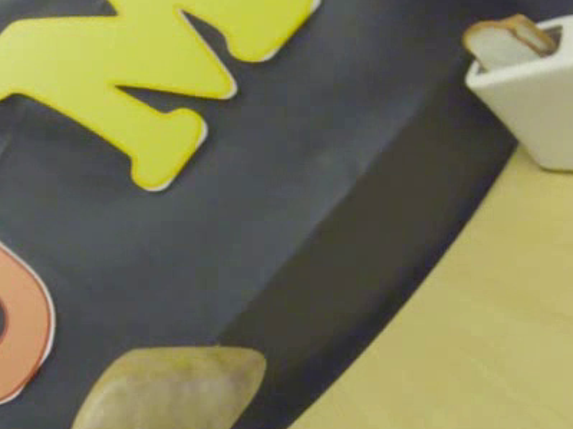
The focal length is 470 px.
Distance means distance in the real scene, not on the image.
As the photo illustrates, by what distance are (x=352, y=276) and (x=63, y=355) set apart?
16.30 inches

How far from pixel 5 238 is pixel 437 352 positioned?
0.560 metres

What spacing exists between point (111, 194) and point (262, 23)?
313 mm

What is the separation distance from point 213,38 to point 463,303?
442mm

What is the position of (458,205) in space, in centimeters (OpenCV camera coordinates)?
(24.2, -3.2, 63.7)

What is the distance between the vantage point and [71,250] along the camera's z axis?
55.8cm

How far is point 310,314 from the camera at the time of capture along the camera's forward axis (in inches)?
24.33

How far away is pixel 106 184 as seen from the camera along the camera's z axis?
0.555 metres

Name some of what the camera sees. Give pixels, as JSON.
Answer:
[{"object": "white toaster", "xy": [570, 95]}]

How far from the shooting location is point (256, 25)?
1.786 feet

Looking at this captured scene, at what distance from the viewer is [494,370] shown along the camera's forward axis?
42.7 centimetres

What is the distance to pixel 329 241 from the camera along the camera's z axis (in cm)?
60.3

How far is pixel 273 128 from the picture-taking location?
0.570m

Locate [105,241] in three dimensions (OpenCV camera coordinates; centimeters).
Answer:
(-22.3, 3.4, 56.1)

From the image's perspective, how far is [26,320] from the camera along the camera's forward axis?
1.832 feet
